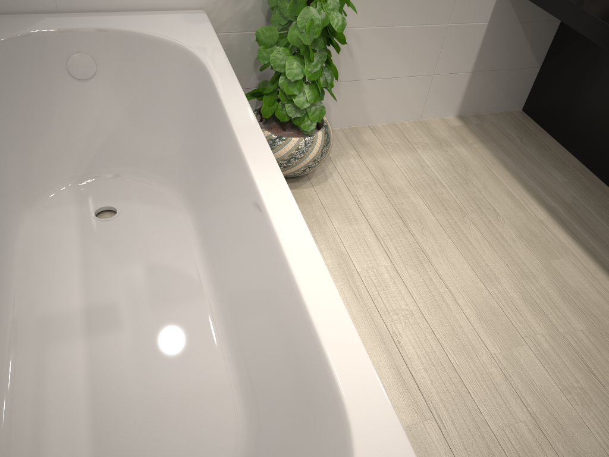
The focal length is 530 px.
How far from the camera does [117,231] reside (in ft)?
6.81

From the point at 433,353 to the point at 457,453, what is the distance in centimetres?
35

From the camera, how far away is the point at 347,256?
216 centimetres

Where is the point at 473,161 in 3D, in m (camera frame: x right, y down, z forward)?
(0.89, -0.26, 2.77)

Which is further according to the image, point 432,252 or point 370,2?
point 370,2

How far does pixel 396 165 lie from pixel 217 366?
143 cm

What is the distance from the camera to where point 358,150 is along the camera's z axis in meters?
2.73

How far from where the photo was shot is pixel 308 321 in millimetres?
1096

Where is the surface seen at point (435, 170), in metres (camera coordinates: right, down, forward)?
(0.66, -0.21, 2.67)

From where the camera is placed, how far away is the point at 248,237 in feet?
4.82

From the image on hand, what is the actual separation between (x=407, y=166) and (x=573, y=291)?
95cm

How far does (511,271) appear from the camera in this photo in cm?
220

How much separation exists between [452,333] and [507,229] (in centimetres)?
70

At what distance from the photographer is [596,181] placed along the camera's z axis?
2748mm

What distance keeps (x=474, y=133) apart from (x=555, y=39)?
0.67 m

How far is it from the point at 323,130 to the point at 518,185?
1060 mm

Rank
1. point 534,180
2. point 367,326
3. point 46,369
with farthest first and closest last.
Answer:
1. point 534,180
2. point 367,326
3. point 46,369

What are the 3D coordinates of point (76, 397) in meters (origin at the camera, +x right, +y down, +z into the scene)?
(-0.67, 0.55, 1.56)

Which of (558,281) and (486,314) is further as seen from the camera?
(558,281)

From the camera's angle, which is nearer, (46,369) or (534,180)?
(46,369)

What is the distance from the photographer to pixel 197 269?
6.48ft

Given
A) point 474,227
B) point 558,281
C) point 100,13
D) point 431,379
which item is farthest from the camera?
point 474,227

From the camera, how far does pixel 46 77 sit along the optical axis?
6.53ft
